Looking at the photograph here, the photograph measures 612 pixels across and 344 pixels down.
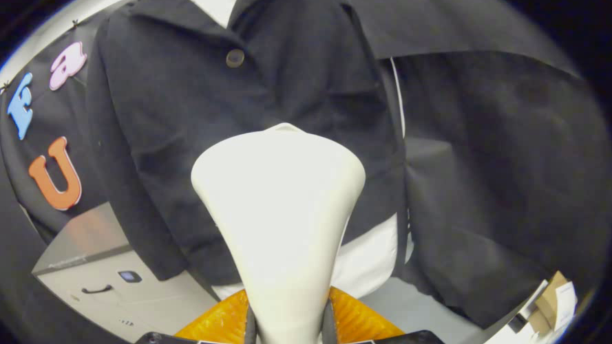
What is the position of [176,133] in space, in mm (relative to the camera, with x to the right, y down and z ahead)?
(-137, -52, 207)

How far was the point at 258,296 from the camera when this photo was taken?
97 mm

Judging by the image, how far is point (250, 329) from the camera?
7.7 centimetres

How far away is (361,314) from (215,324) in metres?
0.076

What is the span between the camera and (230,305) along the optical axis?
0.319 feet

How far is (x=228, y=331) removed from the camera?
7.2 cm

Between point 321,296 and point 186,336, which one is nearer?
point 186,336

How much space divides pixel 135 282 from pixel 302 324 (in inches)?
14.25

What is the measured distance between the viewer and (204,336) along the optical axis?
2.50 inches

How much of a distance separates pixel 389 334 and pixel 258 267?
78 millimetres

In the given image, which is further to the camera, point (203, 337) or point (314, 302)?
point (314, 302)

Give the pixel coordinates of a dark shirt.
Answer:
(231, 126)

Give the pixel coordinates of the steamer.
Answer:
(279, 222)

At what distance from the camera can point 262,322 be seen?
0.090 m

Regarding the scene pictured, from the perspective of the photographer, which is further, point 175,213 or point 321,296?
point 175,213

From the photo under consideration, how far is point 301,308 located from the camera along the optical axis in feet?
0.304

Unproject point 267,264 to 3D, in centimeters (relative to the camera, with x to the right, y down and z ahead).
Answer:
(-1.9, 5.4, 10.3)

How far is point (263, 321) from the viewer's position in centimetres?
9.0

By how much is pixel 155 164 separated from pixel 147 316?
40.4 centimetres
